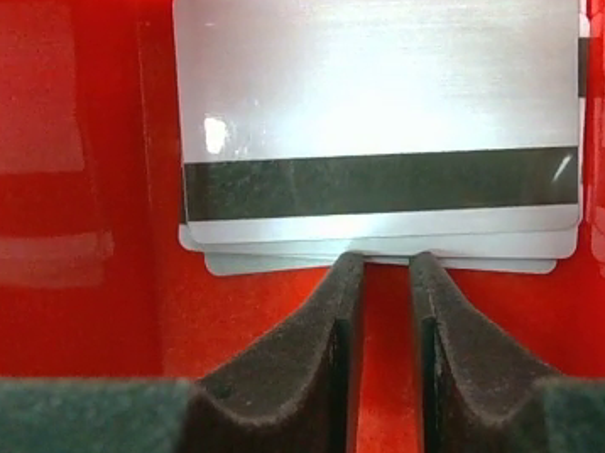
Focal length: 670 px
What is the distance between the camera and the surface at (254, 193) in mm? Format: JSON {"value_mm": 142}
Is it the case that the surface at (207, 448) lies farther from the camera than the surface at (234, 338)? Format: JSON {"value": false}
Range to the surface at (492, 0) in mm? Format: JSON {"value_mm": 128}
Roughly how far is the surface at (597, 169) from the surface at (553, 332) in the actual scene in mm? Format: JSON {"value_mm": 39}
